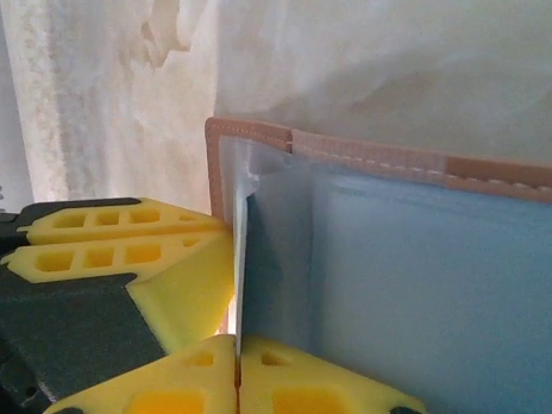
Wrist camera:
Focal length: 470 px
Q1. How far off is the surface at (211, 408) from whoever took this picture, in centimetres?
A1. approx. 6.5 centimetres

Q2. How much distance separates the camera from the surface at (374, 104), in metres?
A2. approx. 0.098 metres

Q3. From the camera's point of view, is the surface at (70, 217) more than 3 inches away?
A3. yes

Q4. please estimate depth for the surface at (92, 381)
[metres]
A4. approx. 0.120 metres

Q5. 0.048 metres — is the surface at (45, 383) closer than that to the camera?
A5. no

